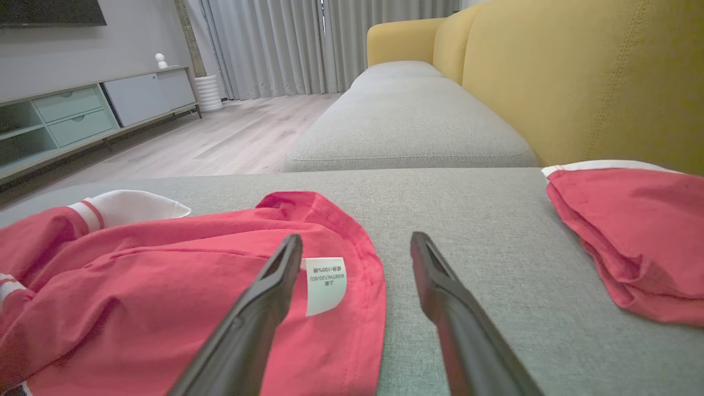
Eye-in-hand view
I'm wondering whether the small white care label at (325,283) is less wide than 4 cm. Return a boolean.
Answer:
true
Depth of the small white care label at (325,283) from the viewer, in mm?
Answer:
158 mm
